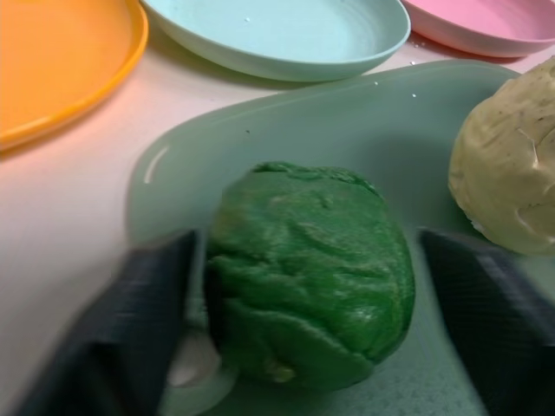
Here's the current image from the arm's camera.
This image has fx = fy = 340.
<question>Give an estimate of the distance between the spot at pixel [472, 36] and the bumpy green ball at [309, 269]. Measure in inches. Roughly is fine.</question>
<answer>Around 11 inches</answer>
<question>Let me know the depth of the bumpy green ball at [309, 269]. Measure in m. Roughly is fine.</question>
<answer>Around 0.07 meters</answer>
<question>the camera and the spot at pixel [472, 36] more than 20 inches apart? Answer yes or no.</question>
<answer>No</answer>
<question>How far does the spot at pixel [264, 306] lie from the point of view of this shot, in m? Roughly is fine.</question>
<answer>Around 0.07 meters</answer>
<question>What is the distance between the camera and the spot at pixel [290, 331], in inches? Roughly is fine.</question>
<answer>Around 3 inches</answer>
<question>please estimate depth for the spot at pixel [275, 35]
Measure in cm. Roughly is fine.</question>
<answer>Around 24 centimeters</answer>
